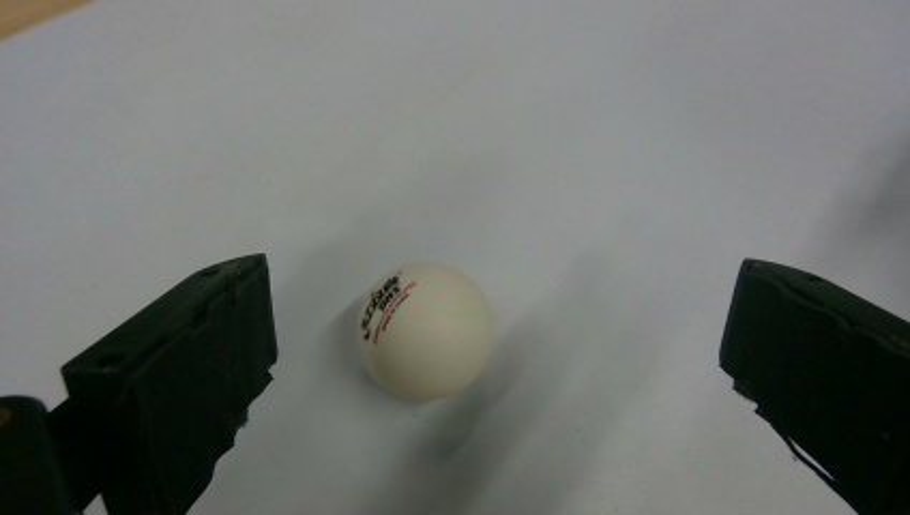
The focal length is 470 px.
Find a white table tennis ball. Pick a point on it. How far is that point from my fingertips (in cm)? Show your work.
Where the fingertips would meet: at (494, 288), depth ≈ 11.4 cm
White table tennis ball: at (426, 320), depth ≈ 12.1 cm
Ahead = object depth − fingertip depth = 12.1 − 11.4 = 0.7 cm
Right of the fingertips ≈ -1.7 cm
Down from the fingertips ≈ 0.9 cm
Distance = √(ahead² + right² + down²) = √(0.7² + (-1.7)² + 0.9²) = 2.0 cm
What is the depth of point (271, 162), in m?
0.183
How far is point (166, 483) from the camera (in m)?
0.062
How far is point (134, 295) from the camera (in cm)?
15.5
